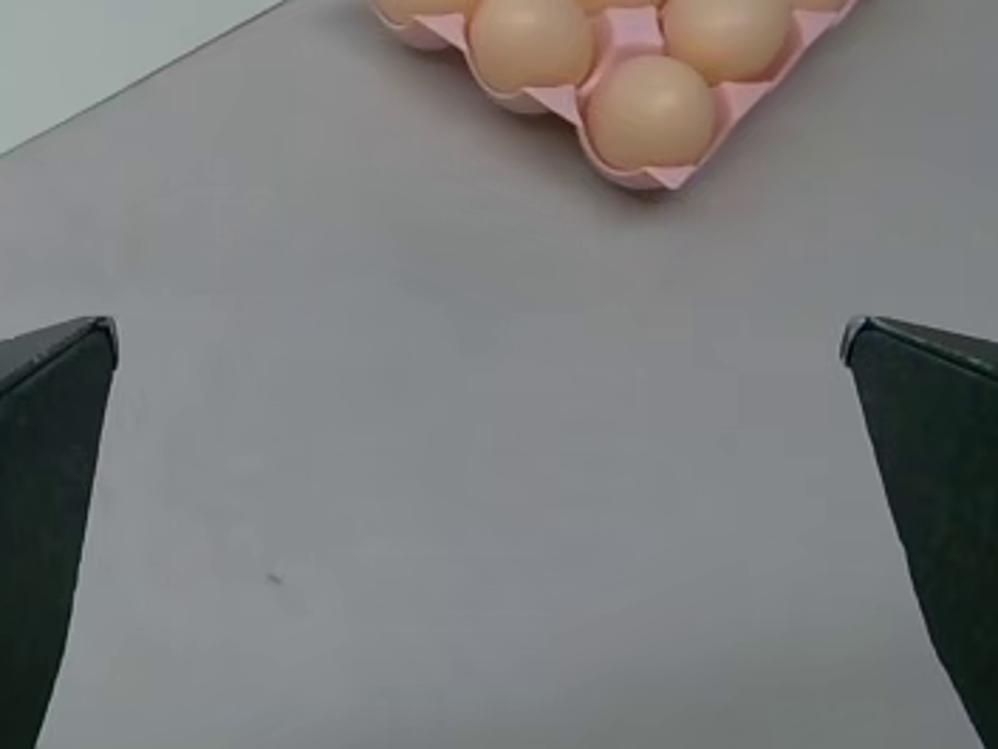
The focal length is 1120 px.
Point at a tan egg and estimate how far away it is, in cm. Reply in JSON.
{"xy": [725, 24], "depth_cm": 34.6}
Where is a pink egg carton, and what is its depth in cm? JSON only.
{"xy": [631, 32], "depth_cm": 35.9}
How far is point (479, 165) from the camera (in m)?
0.366
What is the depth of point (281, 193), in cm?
35.2
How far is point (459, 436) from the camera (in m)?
0.307
